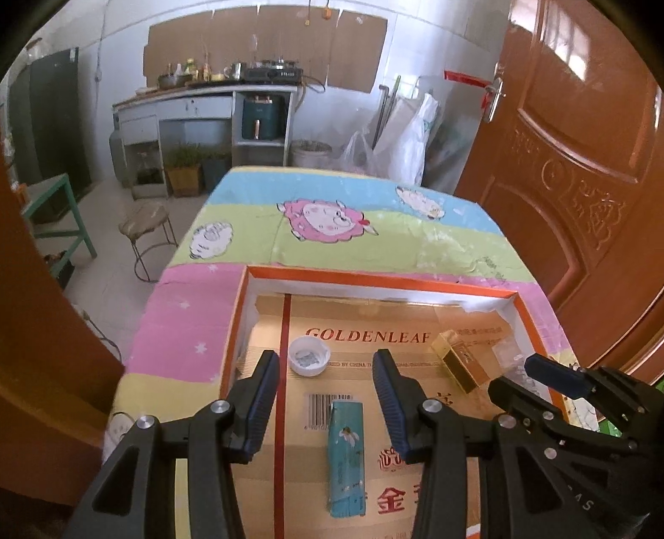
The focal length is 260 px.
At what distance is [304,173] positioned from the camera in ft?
1.491

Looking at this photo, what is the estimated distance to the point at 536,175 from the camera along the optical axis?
1.781 feet

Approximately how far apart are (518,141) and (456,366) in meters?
0.802

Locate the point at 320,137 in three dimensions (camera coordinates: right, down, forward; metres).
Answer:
(-0.077, -0.973, 1.736)

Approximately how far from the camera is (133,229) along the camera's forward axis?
83.6cm

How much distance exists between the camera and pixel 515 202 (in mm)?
643

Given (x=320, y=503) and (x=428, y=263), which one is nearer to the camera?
(x=320, y=503)

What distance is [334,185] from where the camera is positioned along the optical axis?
0.433 m

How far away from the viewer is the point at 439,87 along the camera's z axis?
4.913 feet

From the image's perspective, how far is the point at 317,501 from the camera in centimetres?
11.5

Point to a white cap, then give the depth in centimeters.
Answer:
(309,356), 18.0 centimeters

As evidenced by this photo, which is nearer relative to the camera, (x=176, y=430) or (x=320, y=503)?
(x=176, y=430)

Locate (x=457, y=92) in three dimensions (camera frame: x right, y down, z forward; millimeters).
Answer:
(782, -1134, 1220)

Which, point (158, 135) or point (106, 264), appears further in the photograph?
point (158, 135)

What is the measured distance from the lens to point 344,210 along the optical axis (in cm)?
37.3

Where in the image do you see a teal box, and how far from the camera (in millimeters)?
(346, 457), 130 millimeters

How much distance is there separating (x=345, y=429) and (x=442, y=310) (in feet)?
0.536

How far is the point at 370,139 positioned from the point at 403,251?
5.471ft

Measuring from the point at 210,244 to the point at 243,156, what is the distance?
4.707ft
